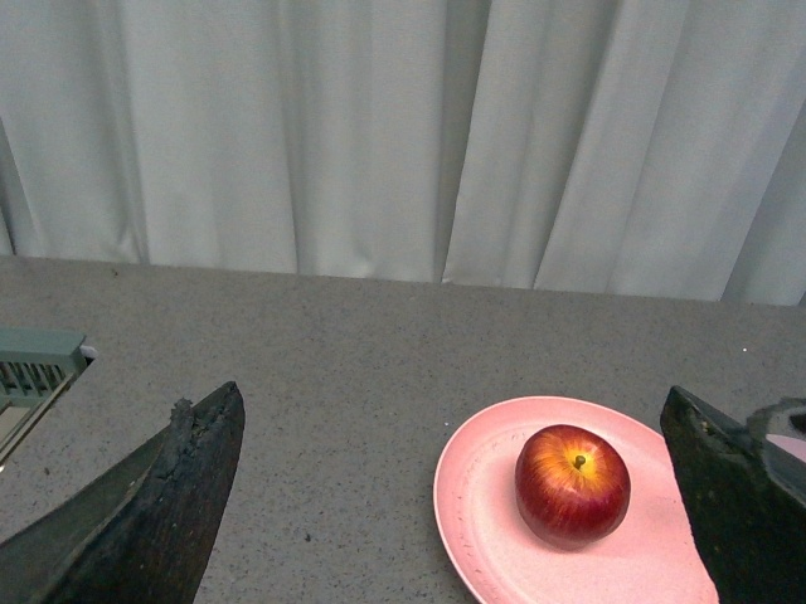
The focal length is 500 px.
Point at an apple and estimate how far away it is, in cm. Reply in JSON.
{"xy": [572, 477], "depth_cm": 33.9}
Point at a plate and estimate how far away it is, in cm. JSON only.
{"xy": [513, 566], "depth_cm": 35.5}
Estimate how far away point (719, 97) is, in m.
0.558
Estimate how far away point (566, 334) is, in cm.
61.4
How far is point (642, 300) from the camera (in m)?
0.692
